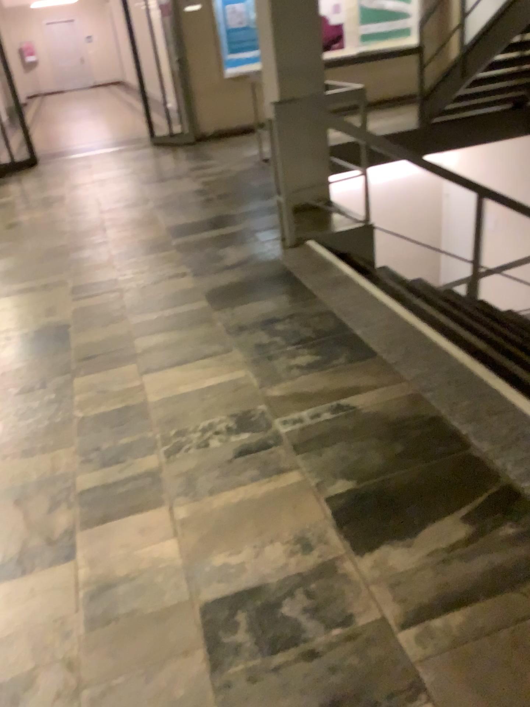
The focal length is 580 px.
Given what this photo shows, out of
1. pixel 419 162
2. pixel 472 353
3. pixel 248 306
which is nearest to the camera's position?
pixel 472 353

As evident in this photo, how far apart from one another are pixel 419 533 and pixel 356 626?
1.18ft

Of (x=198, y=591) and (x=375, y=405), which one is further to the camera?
(x=375, y=405)

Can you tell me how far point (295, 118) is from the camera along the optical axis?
4.15 meters

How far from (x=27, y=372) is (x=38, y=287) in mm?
1200

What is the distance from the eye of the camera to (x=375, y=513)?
177 centimetres

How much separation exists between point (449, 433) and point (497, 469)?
0.23 meters

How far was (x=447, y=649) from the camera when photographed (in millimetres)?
1375

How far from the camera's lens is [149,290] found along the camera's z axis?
11.8 ft

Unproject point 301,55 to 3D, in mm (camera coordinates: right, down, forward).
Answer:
(272, -2124, 4223)

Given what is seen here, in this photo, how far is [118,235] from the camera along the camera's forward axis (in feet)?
15.4

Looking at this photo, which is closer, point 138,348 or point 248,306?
point 138,348

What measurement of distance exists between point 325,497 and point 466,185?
10.5ft

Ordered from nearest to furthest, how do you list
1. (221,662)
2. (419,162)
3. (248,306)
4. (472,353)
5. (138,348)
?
(221,662) < (472,353) < (138,348) < (248,306) < (419,162)

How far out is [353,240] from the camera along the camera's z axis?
4.18 m

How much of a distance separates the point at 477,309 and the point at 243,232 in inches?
71.4

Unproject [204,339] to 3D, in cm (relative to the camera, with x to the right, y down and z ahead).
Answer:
(-30, -3, 293)

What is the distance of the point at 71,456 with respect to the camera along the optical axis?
7.29ft

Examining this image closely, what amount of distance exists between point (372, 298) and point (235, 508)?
5.30 ft

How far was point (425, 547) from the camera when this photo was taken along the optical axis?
5.39 ft

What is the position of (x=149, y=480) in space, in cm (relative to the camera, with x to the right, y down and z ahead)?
(-40, 47, 203)

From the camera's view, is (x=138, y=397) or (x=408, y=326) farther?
(x=408, y=326)

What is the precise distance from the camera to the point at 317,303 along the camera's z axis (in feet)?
10.3
